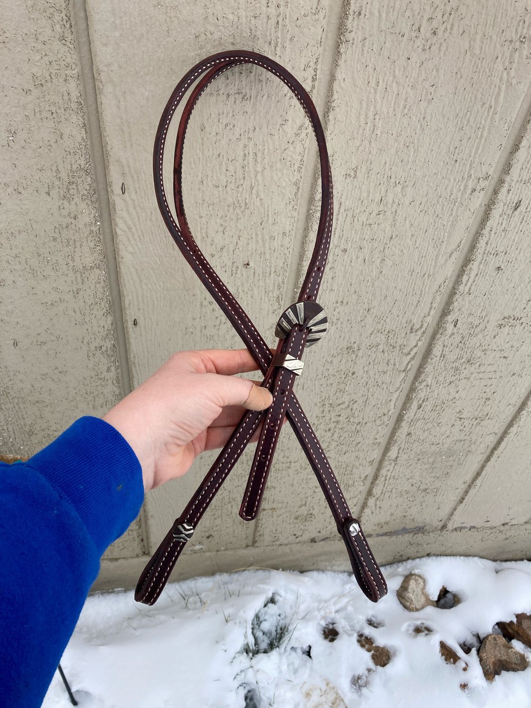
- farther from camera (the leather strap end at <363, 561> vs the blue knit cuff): the leather strap end
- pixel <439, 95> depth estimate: 47 centimetres
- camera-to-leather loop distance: 46 centimetres
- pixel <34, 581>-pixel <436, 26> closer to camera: pixel <34, 581>
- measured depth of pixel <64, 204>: 48 centimetres
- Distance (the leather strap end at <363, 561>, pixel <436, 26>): 43 centimetres
